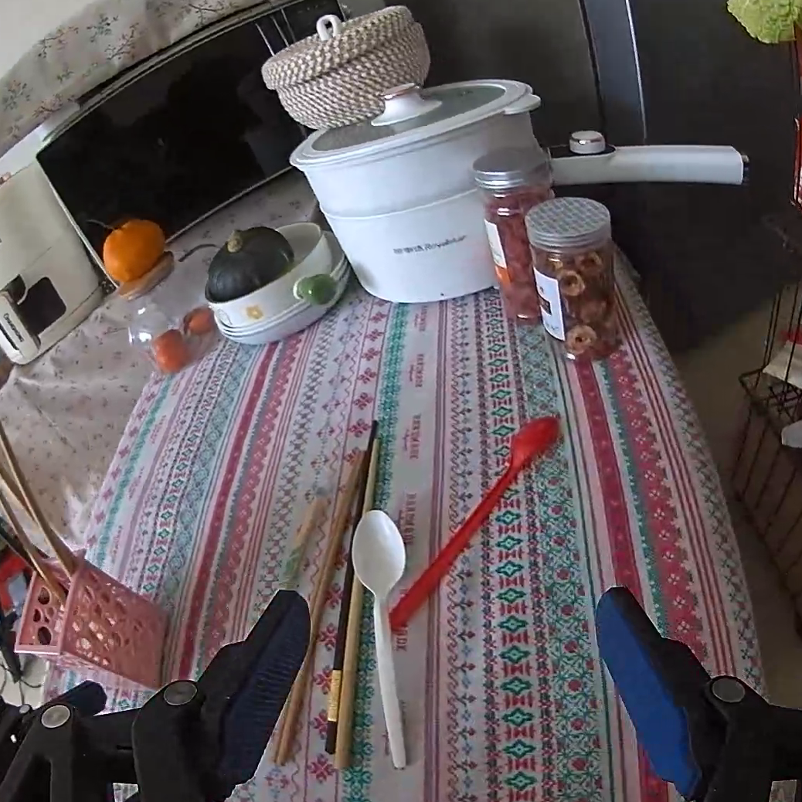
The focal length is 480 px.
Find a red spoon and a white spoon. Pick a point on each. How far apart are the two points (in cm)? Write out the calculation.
Red spoon: at (535, 435), depth ≈ 32.5 cm
White spoon: at (376, 540), depth ≈ 29.7 cm
Gap in the image plane ≈ 12.6 cm
Depth gap = 32.5 - 29.7 = 2.8 cm
Straight-line distance = √(gap in the image plane² + depth gap²) = √(12.6² + 2.8²) = 12.9 cm
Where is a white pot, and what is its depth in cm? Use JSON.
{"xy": [394, 188], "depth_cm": 32.4}
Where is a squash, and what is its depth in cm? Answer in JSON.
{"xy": [132, 250], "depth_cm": 40.0}
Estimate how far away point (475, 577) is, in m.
0.280
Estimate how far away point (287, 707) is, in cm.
25.6
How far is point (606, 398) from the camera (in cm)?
33.1
